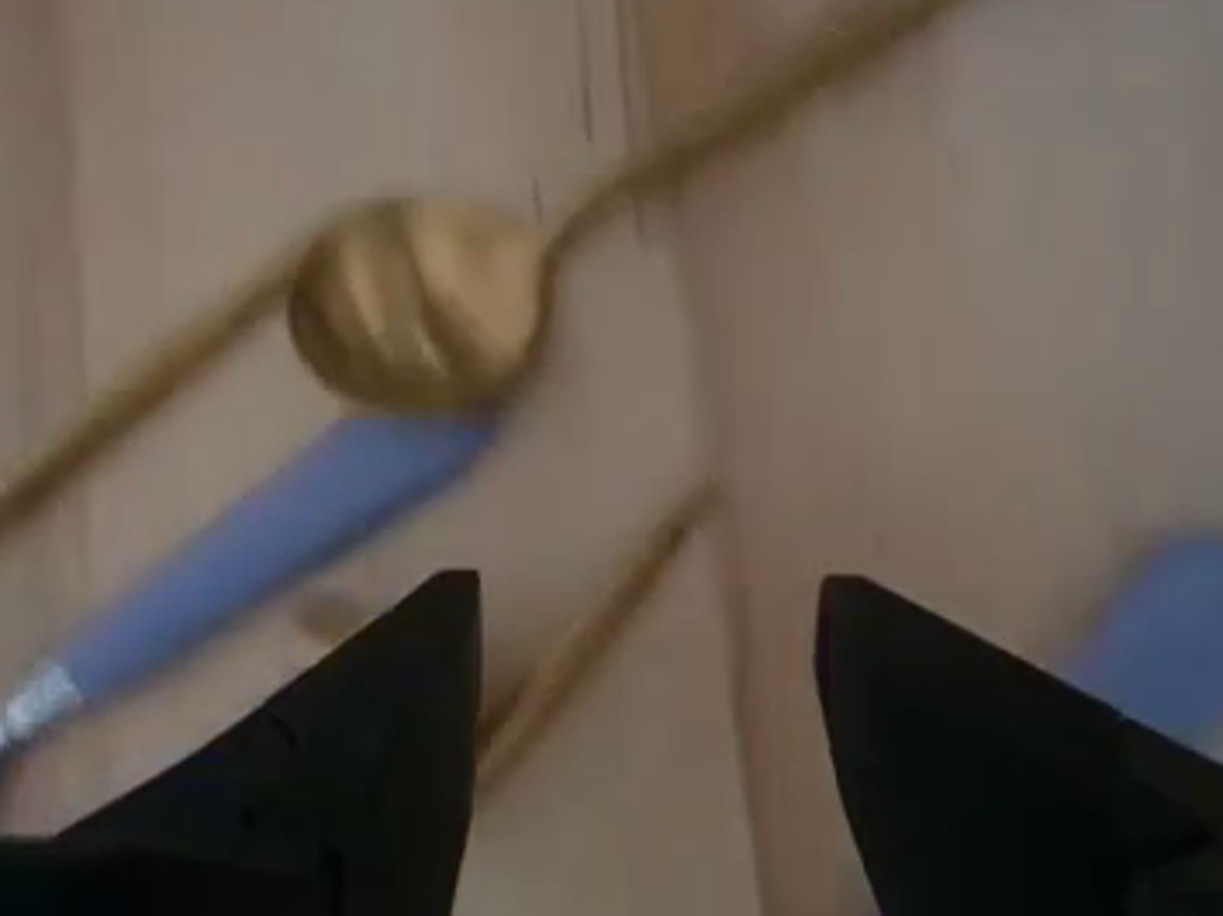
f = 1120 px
Query: Tell me how wide the lilac handle seen at x=388, y=461 is. Answer in a sentence.
Result: A grasp on the lilac handle seen at x=388, y=461 requires a jaw opening of about 0.016 m.
Query: Checking: how far is the lilac handle seen at x=388, y=461 from my camera right now? Answer in a sentence.
Result: The image puts the lilac handle seen at x=388, y=461 at a depth of 0.181 m.
Query: Find the distance between the gold spoon seen at x=426, y=278 and the camera. Answer in a sentence.
Result: The estimated depth of the gold spoon seen at x=426, y=278 from the camera is 0.171 m.
